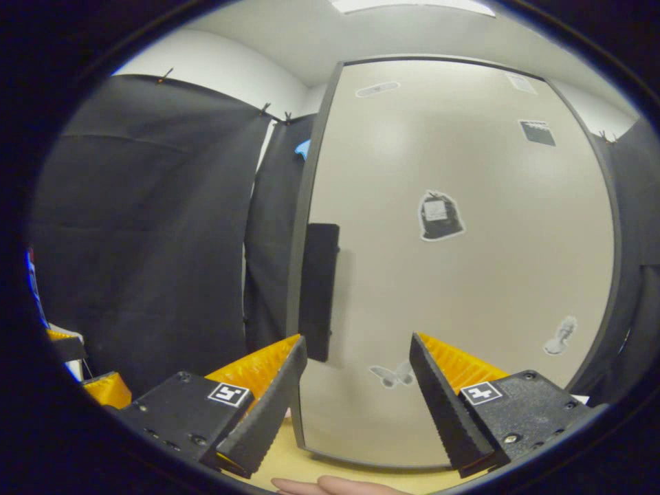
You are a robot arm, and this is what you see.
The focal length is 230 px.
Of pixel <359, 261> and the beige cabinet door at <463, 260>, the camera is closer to the beige cabinet door at <463, 260>.
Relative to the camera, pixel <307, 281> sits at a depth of 0.191 meters.
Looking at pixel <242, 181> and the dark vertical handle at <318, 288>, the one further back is pixel <242, 181>.
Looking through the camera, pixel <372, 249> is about 0.201 meters away.
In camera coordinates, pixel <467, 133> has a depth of 0.166 meters.
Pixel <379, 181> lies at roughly 0.204 meters from the camera.
